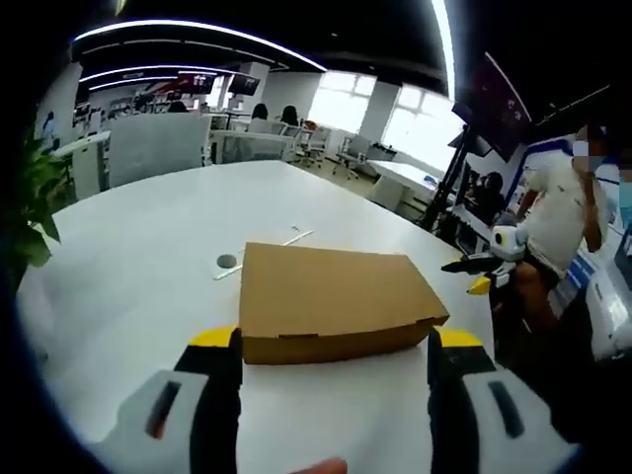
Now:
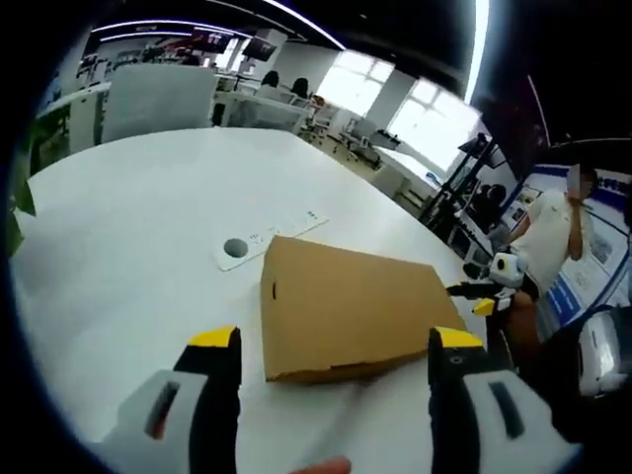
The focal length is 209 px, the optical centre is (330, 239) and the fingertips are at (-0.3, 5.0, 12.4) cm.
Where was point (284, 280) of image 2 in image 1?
[260, 279]
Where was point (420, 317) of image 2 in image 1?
[394, 302]
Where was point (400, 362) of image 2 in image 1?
[388, 347]
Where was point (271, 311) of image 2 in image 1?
[247, 305]
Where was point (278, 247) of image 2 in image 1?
[252, 251]
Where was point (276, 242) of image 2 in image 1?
[249, 247]
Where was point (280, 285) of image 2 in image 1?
[256, 284]
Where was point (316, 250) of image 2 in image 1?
[288, 251]
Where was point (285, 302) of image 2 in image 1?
[261, 297]
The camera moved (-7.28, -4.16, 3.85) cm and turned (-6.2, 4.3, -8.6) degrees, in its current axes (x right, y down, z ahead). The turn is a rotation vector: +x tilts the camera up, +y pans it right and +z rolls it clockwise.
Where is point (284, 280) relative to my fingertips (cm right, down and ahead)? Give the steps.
In image 1: (260, 279)
Lens distortion: too large to triangulate
Estimated depth ≈ 19.7 cm
Right of the camera ≈ -4.5 cm
Down from the camera ≈ 4.0 cm
Offset = (right, down, depth) - fingertips = (-4.5, 4.0, 19.7) - (-0.3, 5.0, 12.4) = (-4.2, -1.0, 7.3) cm
If I closed now, would that point be between the fingertips? no
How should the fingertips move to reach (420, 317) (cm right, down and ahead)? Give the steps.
In image 1: (394, 302)
Lens distortion: too large to triangulate
Estimated depth ≈ 24.2 cm
Right of the camera ≈ 11.8 cm
Down from the camera ≈ 10.2 cm
Offset = (right, down, depth) - fingertips = (11.8, 10.2, 24.2) - (-0.3, 5.0, 12.4) = (12.1, 5.2, 11.8) cm
If I closed now, would that point be between the fingertips? no
